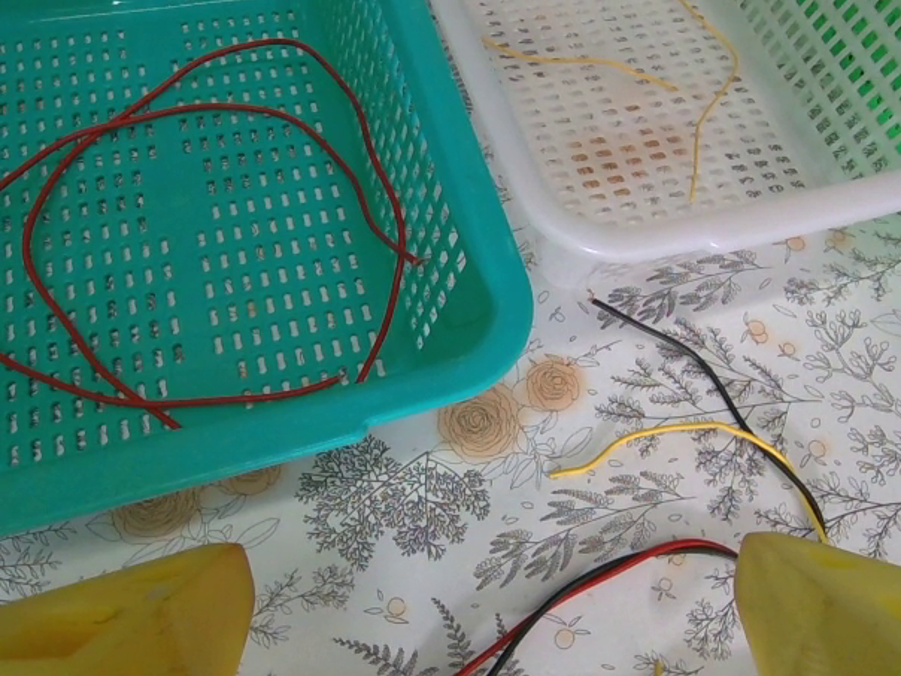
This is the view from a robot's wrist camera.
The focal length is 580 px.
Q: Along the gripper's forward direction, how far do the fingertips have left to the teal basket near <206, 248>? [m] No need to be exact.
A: Approx. 0.22 metres.
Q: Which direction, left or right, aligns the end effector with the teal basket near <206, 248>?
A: Left.
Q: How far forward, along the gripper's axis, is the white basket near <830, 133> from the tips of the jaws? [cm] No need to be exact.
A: Approx. 30 centimetres.
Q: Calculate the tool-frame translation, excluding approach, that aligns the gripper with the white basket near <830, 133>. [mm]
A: Right by 203 millimetres, up by 41 millimetres.
